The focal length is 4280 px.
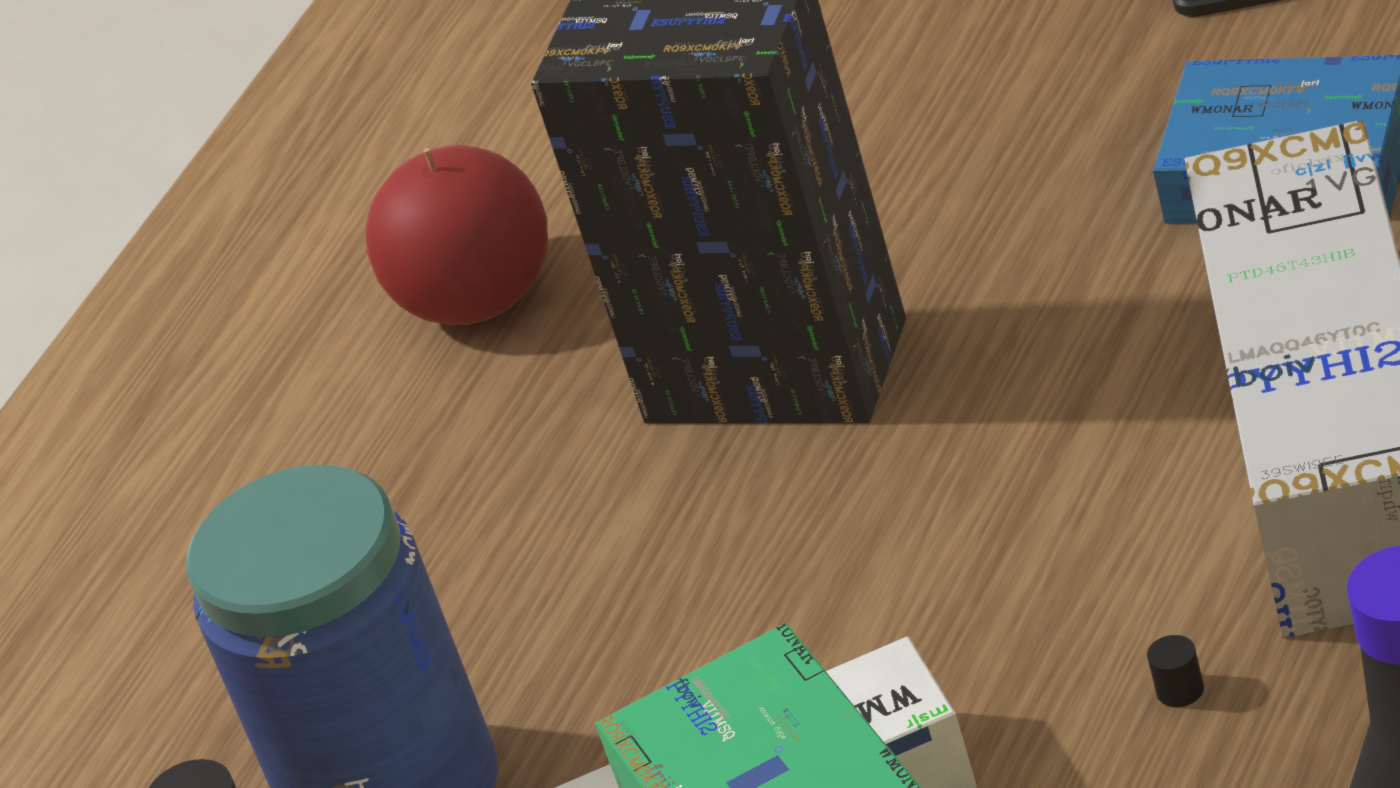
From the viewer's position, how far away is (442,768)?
1507 mm

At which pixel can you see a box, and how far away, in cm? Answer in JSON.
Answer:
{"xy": [1308, 353], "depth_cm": 151.8}

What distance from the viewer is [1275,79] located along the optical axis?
67.12 inches

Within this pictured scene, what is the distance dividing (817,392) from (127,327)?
336 mm

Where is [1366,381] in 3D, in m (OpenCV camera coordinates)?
(0.233, -0.004, 1.499)

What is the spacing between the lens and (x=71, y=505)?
1.73 m

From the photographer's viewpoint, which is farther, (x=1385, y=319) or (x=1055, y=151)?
(x=1055, y=151)

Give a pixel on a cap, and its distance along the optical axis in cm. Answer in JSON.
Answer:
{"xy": [1175, 670], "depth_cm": 148.2}

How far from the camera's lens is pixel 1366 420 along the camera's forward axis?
1.48 meters

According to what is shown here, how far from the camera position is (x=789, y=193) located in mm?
1579

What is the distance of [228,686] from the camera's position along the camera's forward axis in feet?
4.88

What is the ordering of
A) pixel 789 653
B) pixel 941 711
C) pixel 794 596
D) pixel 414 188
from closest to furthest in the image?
pixel 789 653 < pixel 941 711 < pixel 794 596 < pixel 414 188

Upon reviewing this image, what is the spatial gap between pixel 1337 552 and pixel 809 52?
27.6 cm

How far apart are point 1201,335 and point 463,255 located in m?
0.30

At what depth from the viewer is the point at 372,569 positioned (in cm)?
145.5

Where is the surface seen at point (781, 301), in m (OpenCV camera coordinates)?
(0.031, -0.035, 1.617)

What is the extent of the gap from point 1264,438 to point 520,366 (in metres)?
0.36

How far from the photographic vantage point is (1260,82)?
1706mm

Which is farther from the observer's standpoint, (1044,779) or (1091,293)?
(1091,293)
